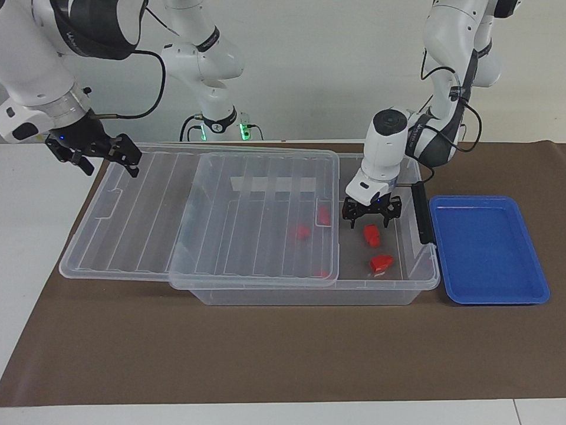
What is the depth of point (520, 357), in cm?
84.4
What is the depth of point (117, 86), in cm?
173.8
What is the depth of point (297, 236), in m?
0.820
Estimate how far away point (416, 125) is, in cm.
77.4
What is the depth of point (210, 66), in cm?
108.9
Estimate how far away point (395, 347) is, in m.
0.857
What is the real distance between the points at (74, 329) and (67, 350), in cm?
4.8
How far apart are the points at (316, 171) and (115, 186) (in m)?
0.493
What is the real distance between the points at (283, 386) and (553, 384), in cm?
60.5
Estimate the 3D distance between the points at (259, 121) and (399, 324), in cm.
142.4
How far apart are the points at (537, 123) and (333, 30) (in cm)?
127.9
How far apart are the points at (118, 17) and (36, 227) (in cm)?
80.1
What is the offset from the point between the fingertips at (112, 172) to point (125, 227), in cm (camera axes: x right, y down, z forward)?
-2.4, 11.4, 8.8
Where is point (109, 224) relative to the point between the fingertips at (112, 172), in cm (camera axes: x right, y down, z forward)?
-6.0, 10.8, 8.8
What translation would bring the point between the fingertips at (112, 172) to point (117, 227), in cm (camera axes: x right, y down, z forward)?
-4.5, 11.4, 8.9
